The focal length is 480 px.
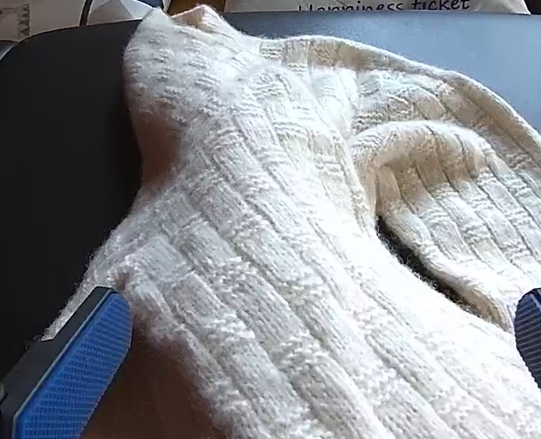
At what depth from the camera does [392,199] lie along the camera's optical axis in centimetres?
28.3

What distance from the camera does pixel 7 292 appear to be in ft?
0.918

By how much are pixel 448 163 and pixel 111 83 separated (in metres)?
0.296

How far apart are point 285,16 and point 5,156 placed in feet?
0.985

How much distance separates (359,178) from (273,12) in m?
0.269

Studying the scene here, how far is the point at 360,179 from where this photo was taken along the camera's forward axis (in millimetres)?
278

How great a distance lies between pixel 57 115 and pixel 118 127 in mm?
70

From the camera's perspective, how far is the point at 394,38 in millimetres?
412

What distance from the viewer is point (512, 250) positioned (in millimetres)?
252

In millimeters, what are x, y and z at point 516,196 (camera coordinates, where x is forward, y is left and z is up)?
(275, -155, 11)

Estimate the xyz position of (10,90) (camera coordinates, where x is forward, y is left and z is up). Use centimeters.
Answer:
(41.9, 26.5, 11.8)

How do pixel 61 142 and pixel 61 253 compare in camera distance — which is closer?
pixel 61 253

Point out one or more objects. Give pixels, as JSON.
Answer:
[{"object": "cream knitted sweater", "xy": [316, 305]}]

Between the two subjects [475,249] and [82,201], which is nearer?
[475,249]

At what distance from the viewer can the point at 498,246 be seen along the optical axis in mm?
255

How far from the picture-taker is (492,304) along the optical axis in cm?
22.6

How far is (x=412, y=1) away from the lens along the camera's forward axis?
2.218 feet

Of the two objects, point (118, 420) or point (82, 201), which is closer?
point (118, 420)
